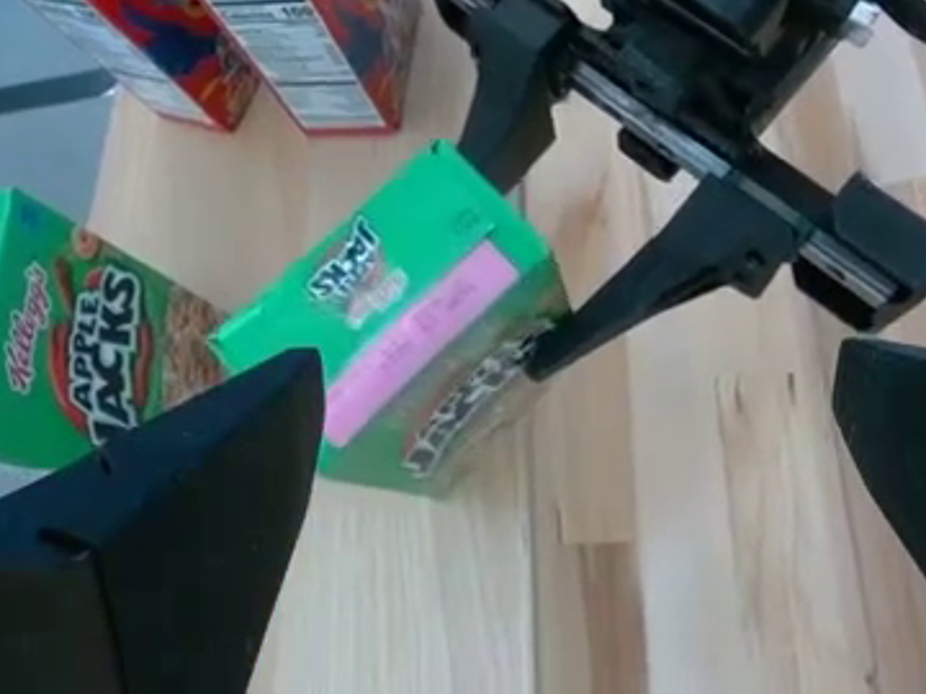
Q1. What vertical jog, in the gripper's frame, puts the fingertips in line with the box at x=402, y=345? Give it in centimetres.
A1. 2.8 down

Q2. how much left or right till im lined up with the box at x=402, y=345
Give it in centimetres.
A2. 3.1 left

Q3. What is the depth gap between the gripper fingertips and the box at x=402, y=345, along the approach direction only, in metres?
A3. 0.065

